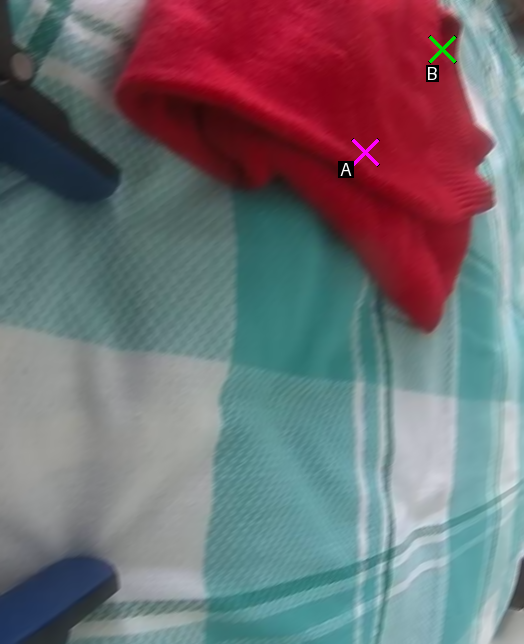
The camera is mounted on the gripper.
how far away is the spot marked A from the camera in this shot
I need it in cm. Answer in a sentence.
The depth of the spot marked A is 15.2 cm.
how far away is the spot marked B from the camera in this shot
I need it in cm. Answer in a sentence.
The camera sees the spot marked B at a depth of 27.9 cm.
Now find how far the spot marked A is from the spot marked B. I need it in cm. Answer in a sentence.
The straight-line distance between the spot marked B and the spot marked A is 23.9 cm.
